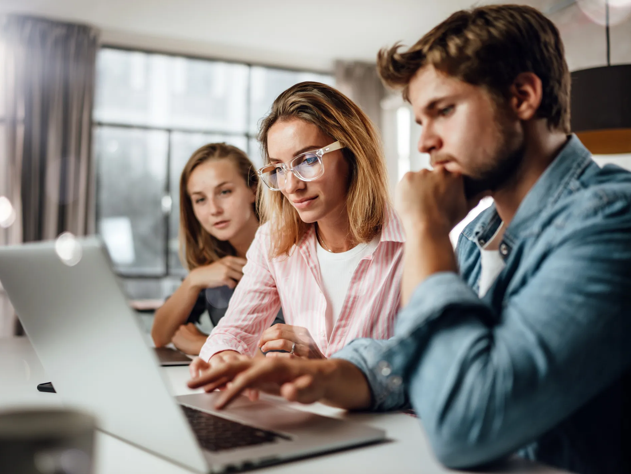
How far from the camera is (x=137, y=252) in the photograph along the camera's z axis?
201 inches

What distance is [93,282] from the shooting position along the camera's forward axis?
55cm

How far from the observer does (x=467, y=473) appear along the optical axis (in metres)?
0.58

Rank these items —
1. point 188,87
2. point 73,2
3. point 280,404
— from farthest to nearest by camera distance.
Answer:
1. point 188,87
2. point 73,2
3. point 280,404

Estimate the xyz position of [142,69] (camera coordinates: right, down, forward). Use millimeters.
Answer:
(-1578, -1519, 5139)

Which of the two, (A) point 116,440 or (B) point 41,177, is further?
(B) point 41,177

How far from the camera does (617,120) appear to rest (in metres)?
1.90

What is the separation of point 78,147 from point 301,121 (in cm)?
389

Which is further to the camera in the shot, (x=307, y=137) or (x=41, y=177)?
(x=41, y=177)

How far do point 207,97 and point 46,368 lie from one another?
4835 mm

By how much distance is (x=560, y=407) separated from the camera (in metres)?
0.60

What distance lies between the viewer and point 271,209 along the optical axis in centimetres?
161

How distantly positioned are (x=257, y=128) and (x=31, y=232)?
3.61 meters

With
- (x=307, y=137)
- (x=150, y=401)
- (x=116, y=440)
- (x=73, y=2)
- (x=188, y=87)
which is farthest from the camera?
(x=188, y=87)

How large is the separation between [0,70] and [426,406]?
5031 mm

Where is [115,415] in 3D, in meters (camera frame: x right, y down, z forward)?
(-0.23, 0.21, 0.66)

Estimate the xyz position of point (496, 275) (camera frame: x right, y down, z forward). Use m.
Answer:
(0.30, 0.06, 0.93)

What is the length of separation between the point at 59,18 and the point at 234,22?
4.75 ft

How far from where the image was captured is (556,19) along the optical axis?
4.21 m

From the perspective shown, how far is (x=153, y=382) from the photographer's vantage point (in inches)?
21.1

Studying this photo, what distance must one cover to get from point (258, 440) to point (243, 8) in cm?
431

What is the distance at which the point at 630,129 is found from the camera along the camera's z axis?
7.21 feet

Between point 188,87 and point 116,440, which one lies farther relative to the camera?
point 188,87
